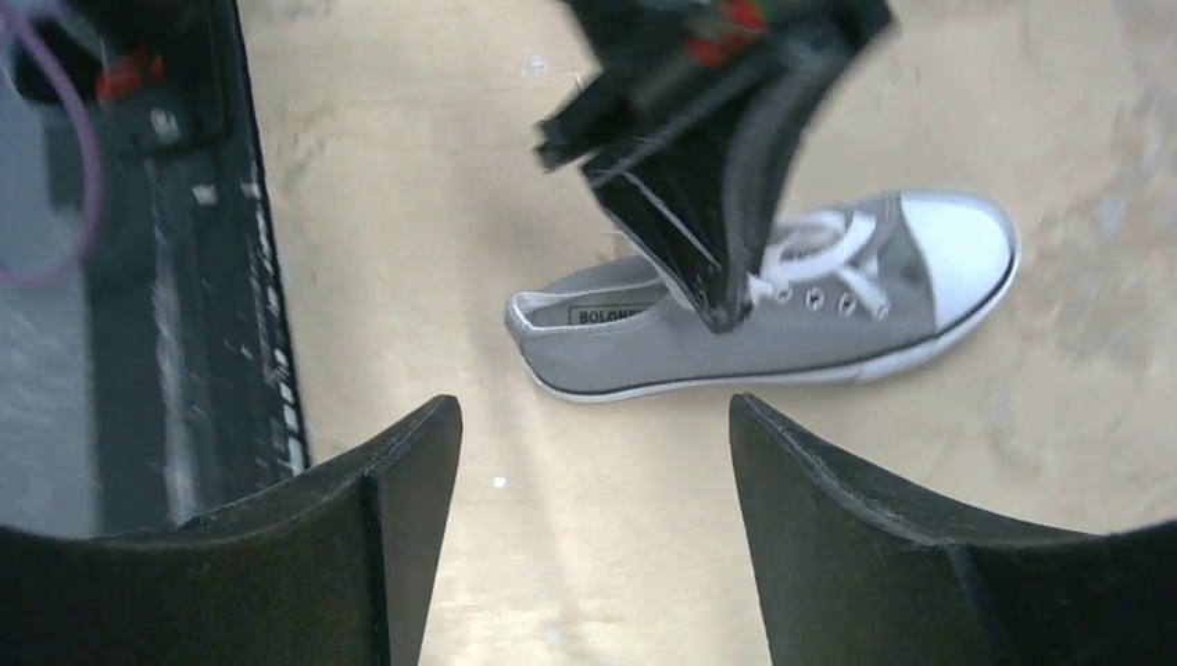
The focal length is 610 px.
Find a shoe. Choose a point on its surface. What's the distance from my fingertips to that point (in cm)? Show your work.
Where the fingertips would meet: pixel (593, 404), depth: about 15.0 cm
Shoe: pixel (888, 269), depth: about 29.6 cm
Ahead = object depth - fingertip depth = 29.6 - 15.0 = 14.6 cm
Right of the fingertips: about 14.5 cm
Down from the fingertips: about -5.1 cm
Total distance = sqrt(ahead^2 + right^2 + down^2) = sqrt(14.6^2 + 14.5^2 + (-5.1)^2) = 21.2 cm
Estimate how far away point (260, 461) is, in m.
0.319
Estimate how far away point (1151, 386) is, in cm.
31.6
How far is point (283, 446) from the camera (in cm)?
32.5
